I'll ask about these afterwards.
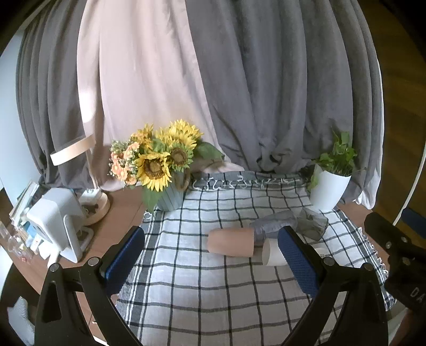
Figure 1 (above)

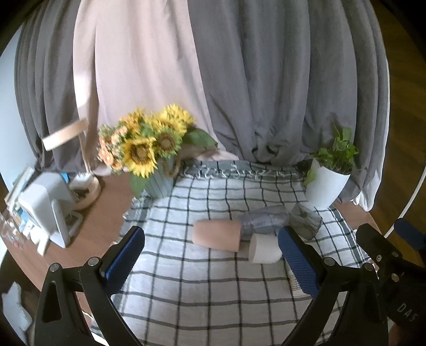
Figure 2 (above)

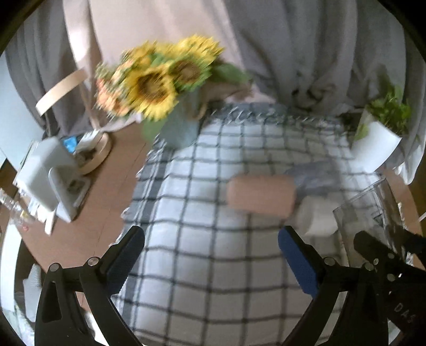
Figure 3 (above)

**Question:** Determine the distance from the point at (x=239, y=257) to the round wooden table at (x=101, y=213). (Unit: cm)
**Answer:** 32.0

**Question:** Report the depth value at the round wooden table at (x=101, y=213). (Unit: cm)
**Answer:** 32.1

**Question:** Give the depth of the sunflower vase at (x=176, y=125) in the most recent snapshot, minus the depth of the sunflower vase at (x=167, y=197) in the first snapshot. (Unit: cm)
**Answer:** -13.6

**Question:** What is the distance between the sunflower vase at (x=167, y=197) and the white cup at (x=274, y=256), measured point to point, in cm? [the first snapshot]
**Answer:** 34.0

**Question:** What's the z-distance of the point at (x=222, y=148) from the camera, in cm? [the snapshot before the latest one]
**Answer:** 64.4

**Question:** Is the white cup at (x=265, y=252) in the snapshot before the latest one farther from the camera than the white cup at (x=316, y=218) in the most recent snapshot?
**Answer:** Yes

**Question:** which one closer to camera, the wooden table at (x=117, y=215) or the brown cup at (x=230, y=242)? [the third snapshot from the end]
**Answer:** brown cup

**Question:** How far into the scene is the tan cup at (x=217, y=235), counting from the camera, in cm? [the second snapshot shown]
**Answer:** 33.6

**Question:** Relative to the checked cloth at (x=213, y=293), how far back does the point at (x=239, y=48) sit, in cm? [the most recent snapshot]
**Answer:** 15.0

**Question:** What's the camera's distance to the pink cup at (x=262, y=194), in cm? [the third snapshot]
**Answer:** 24.4

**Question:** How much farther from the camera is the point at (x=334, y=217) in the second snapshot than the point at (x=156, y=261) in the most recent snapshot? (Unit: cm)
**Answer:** 17.4

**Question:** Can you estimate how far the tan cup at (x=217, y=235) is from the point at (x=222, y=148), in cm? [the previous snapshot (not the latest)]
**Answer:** 39.6

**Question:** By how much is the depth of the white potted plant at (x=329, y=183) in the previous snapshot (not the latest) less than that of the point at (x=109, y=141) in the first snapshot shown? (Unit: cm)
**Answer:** 20.8

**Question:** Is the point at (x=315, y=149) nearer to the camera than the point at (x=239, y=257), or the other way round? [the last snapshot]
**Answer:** point at (x=239, y=257)

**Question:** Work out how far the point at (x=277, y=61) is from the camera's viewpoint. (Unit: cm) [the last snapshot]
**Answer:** 31.5

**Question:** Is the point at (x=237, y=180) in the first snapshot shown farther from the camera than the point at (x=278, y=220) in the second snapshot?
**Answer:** Yes

